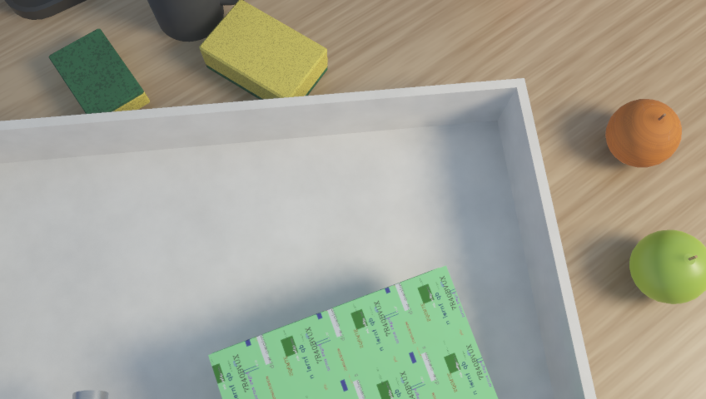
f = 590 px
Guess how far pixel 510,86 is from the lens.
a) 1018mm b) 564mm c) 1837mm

b

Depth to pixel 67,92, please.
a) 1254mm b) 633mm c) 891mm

b

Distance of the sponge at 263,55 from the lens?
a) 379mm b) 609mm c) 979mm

b

